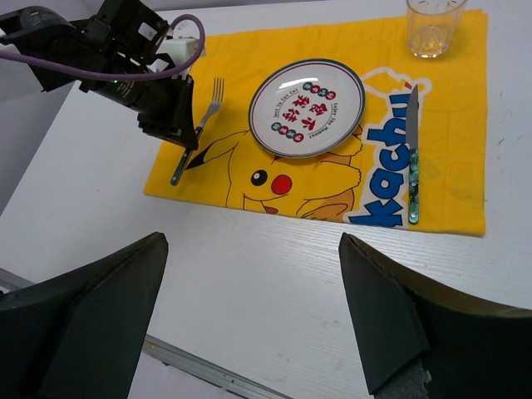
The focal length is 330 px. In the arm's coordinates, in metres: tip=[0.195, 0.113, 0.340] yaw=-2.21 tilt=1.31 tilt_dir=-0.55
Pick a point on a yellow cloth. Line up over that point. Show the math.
Yellow cloth: at (327, 191)
Where the gripper would land: (339, 310)
Offset right in the image ≈ -0.004 m
Offset up in the image ≈ 0.173 m
Image right, in the arm's axes = (cos(yaw), sin(yaw)) = (cos(-2.21), sin(-2.21)) = (-0.597, -0.803)
Image up, in the arm's axes = (-sin(yaw), cos(yaw)) = (0.803, -0.597)
Move = offset right · image right + offset up · image up = -0.004 · (-0.597, -0.803) + 0.173 · (0.803, -0.597) = (0.141, -0.100) m
Goal = tip + move = (0.195, 0.113) + (0.141, -0.100) = (0.336, 0.013) m
Distance to move = √(0.141² + (-0.100)²) = 0.173 m
Lined up before moving (within 0.02 m)? 0.173 ≥ 0.02, so no
